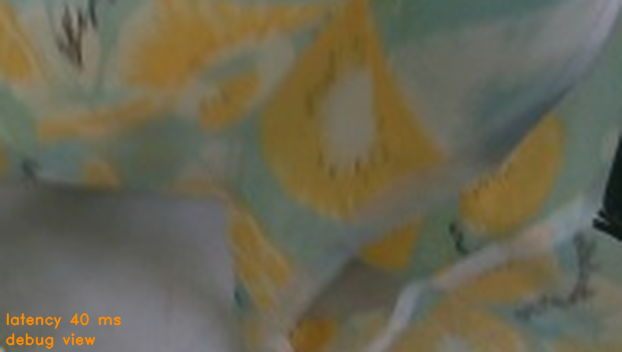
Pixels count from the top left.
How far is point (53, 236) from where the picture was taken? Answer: 29.0 centimetres
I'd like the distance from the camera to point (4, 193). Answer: 29.3 centimetres
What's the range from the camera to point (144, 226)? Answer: 30.6 centimetres
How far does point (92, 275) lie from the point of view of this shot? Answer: 28.6 centimetres
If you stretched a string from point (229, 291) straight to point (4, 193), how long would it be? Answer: 10.6 centimetres
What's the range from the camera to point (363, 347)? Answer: 27.8 centimetres
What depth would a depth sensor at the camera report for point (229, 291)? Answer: 30.1 centimetres
